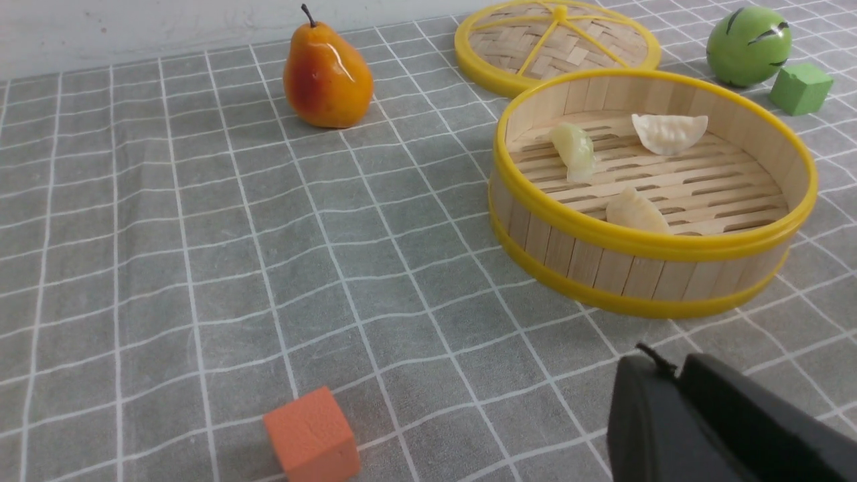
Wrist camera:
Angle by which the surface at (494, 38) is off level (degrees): 17
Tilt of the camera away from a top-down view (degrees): 48
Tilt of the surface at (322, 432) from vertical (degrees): 89
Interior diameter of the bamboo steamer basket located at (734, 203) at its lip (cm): 21
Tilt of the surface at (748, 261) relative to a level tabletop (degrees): 89
